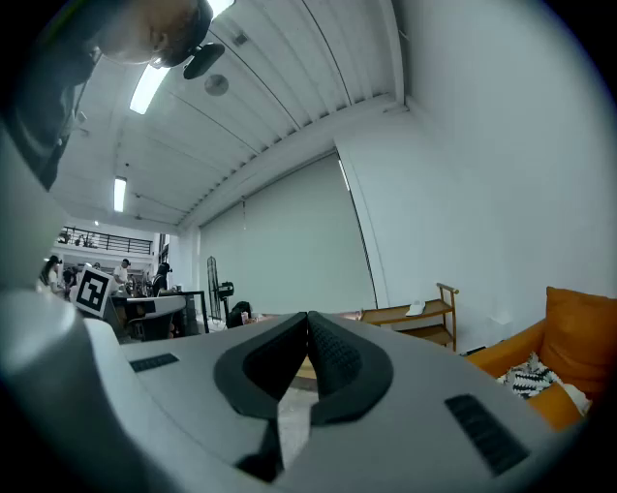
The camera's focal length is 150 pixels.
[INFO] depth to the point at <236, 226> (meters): 2.205
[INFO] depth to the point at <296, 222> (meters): 1.720
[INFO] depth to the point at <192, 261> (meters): 2.554
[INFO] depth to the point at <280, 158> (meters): 1.663
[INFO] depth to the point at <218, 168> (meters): 1.852
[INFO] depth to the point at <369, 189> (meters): 1.241
